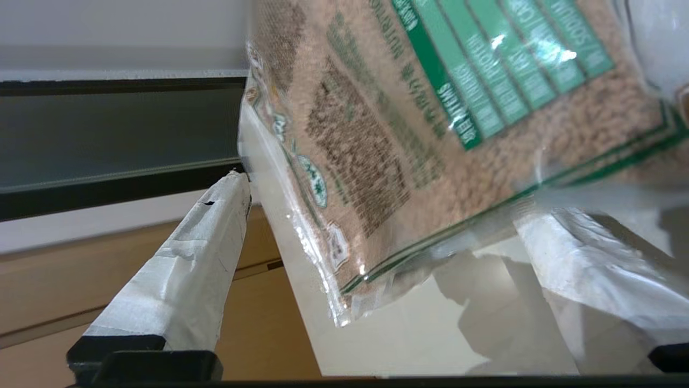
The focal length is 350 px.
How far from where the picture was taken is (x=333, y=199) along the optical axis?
189 millimetres

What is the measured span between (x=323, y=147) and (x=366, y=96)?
0.05 meters

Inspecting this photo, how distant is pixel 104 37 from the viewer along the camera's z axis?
0.33 metres

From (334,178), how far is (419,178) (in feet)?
0.21

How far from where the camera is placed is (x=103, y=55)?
1.145 ft

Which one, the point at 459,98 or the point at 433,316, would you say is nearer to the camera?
the point at 459,98

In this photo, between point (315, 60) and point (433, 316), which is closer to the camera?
point (315, 60)

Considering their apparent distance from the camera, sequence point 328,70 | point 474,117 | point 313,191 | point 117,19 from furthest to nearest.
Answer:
point 117,19
point 313,191
point 328,70
point 474,117

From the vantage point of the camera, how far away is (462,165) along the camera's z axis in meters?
0.11

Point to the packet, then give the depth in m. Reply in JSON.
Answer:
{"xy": [430, 135], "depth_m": 0.113}

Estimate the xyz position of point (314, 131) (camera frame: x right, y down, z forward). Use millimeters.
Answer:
(-15, -35, 176)

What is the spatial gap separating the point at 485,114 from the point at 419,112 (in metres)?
0.02

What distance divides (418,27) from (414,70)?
0.01 meters

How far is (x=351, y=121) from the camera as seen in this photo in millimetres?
148

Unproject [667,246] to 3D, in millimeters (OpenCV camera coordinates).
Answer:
(100, 14, 109)

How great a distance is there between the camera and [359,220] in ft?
0.57

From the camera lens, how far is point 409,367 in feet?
0.79

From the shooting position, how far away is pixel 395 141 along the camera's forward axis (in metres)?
0.13
